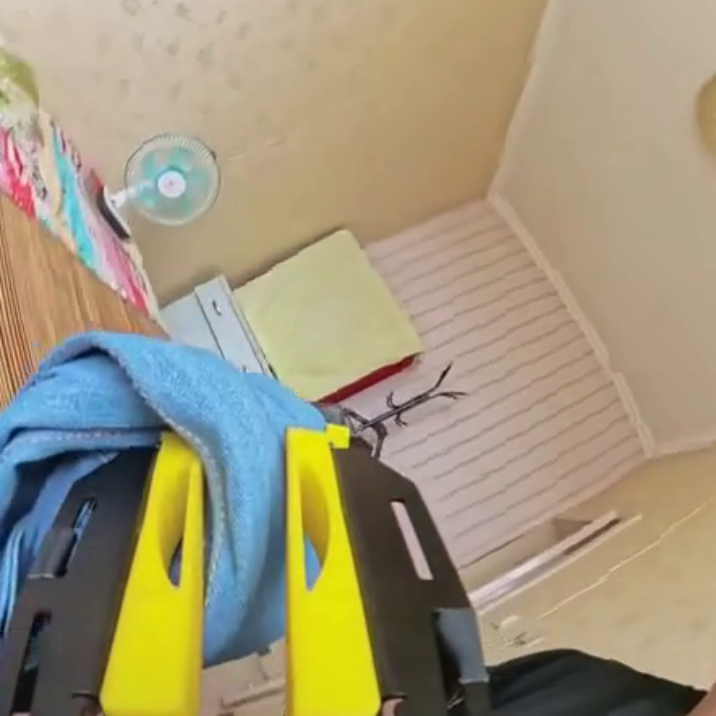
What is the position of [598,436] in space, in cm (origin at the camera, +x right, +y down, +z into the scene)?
(240.2, 67.1, 421.1)

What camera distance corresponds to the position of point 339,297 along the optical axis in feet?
13.132

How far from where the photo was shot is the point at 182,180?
7.436 feet

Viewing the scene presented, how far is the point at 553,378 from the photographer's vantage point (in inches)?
172.02

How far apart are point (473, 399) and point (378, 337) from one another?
1.110 metres

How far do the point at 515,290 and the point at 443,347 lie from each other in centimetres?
103.4

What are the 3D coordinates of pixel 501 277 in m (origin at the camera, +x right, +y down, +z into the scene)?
(1.477, -0.839, 4.647)

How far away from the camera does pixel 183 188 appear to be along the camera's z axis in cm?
229.1

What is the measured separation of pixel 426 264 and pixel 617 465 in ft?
8.946

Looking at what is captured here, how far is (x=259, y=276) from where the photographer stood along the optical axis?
13.639 feet

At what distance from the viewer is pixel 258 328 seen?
387.6cm

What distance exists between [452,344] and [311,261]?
5.001 ft

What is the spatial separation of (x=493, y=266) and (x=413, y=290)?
0.906 meters

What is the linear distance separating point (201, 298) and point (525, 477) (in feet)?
10.934

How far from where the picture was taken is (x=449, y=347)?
4.385m

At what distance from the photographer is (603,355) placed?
4.482m

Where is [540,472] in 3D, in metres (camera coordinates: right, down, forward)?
(1.750, 0.999, 4.092)

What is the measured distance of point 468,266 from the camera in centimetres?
465.5
